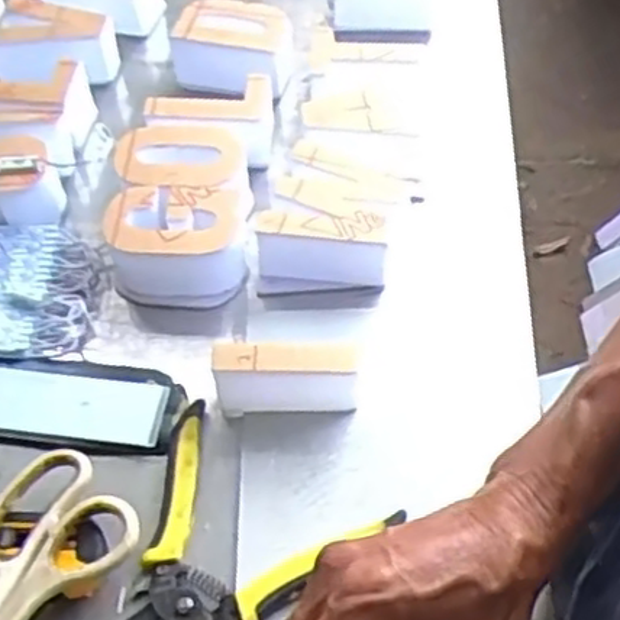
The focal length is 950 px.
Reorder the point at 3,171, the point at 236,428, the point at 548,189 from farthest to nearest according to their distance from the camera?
the point at 548,189 → the point at 3,171 → the point at 236,428

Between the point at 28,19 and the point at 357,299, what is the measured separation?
33.5 cm

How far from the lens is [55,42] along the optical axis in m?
0.704

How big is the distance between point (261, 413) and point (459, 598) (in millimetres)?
231

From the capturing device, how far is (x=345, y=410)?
55.6 cm

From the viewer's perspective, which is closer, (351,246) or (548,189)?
(351,246)

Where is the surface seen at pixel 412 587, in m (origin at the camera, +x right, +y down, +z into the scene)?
(0.037, 0.101, 0.340)

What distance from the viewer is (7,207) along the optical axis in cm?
62.7

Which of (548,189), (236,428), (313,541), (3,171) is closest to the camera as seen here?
(313,541)

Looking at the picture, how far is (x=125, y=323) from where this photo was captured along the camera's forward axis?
60.7cm

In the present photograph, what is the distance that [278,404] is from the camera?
552mm

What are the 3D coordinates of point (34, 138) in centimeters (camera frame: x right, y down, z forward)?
(-18.3, -11.4, 64.4)

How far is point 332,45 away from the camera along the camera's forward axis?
2.259 feet

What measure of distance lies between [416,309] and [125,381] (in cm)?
19.6

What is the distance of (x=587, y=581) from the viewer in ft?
1.193

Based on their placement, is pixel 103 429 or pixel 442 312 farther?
pixel 442 312

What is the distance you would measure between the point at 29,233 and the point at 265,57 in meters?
0.213

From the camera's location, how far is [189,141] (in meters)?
0.640

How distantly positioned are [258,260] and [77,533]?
220 millimetres

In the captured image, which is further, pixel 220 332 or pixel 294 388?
pixel 220 332

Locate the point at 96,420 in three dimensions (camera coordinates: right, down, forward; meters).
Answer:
(-0.124, 0.065, 0.554)

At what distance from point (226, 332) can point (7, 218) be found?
0.162 meters

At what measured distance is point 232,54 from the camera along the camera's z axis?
698mm
